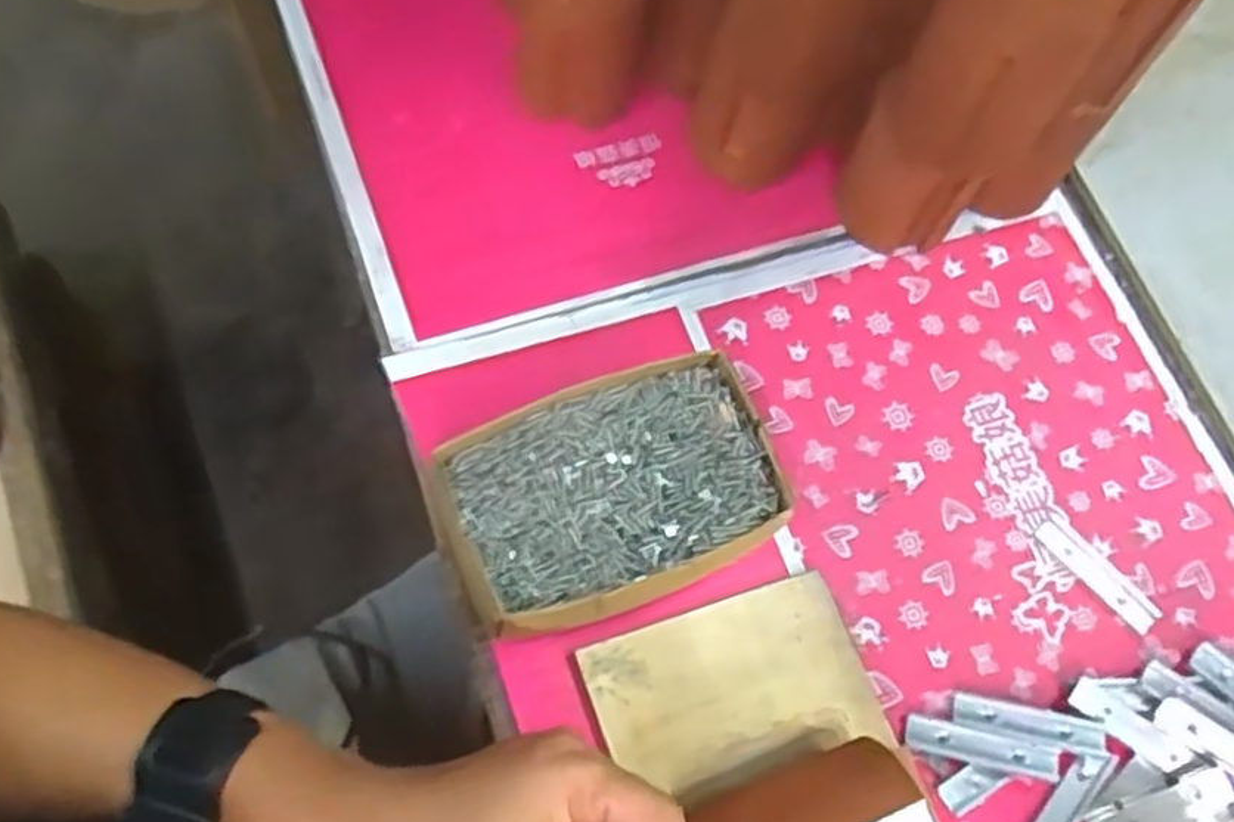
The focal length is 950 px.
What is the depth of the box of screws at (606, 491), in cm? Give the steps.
Edges: (450, 562), (767, 432)
Actual span: about 18.7 cm
Span in pixels = sqrt((767 - 450)^2 + (562 - 432)^2) = 343 px
Distance = focal length * actual span / span in pixels = 950 * 18.7 / 343 = 51.8 cm
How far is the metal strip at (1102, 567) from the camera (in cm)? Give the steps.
Edges: (1037, 517), (1155, 626)
Actual span: about 9.4 cm
Span in pixels = sqrt((1155 - 1037)^2 + (626 - 517)^2) = 161 px
Distance = focal length * actual span / span in pixels = 950 * 9.4 / 161 = 55.5 cm
